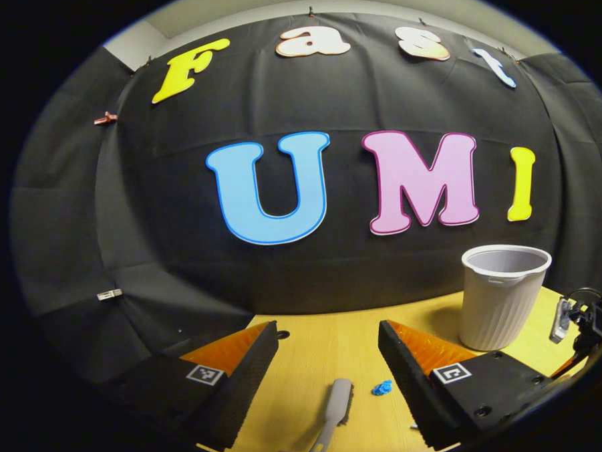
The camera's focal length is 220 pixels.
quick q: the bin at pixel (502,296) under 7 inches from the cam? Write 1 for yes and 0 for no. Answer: 0
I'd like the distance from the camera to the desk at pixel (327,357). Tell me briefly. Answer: 18.3 inches.
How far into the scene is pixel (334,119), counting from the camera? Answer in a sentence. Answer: I'd say 18.6 inches.
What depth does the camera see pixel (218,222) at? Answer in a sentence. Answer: I'd say 21.6 inches.
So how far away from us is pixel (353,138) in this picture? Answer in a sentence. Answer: That's 18.7 inches.
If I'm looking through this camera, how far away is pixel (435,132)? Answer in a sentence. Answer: It's 17.4 inches away.
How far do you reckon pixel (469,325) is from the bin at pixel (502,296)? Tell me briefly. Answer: Around 5.5 inches, point to point.
